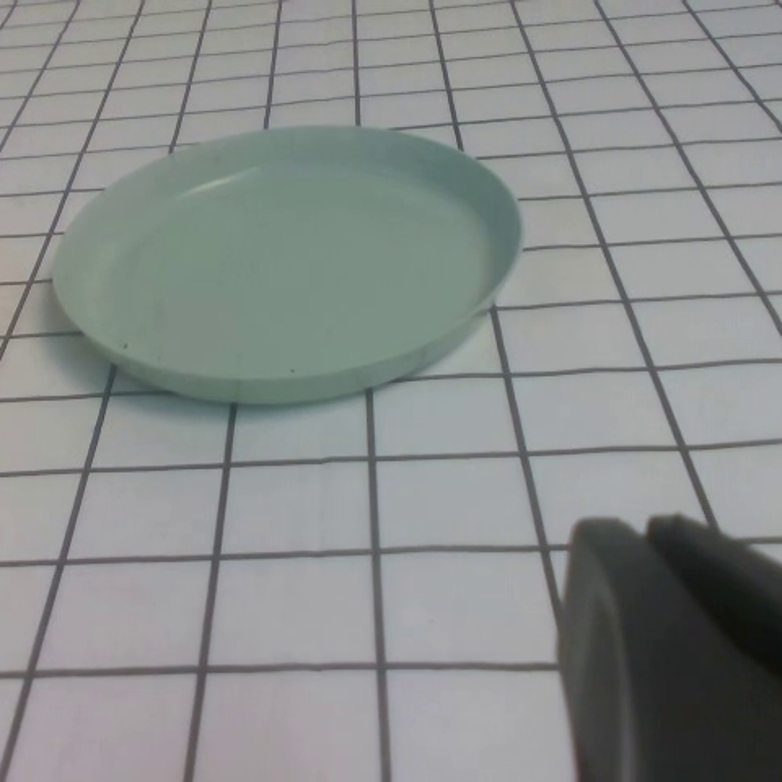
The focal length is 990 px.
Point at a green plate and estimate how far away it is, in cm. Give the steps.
Pixel: (287, 263)
Endpoints: (54, 266), (512, 266)
Apparent size = 512 - 54 = 458 px
Physical size ~ 18.7 cm
Depth = focal length * physical size / apparent size = 990 * 18.7 / 458 = 40.4 cm
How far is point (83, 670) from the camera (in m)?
0.279
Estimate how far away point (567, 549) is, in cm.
29.5
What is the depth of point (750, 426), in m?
0.329
